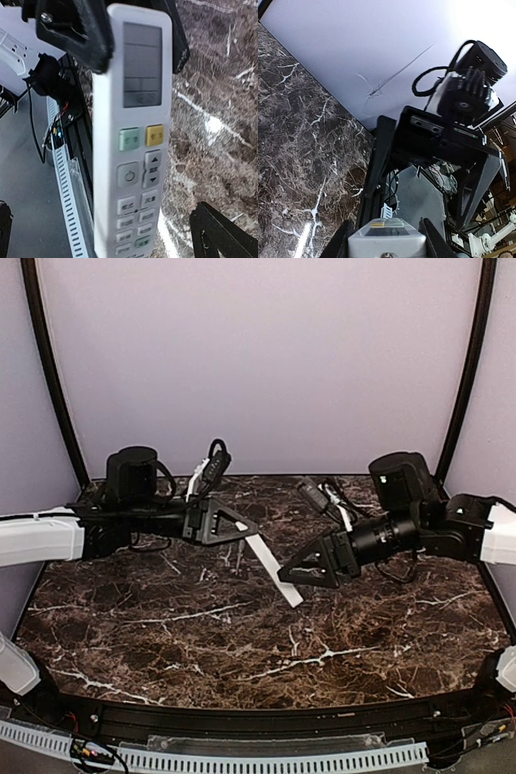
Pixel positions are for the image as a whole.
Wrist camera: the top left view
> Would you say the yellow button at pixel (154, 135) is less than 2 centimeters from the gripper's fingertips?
No
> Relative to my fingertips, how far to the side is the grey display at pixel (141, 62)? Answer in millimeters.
Right: 17 millimeters
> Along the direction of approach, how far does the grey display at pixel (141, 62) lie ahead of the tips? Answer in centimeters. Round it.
3 centimeters
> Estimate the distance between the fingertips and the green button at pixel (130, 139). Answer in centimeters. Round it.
4 centimeters
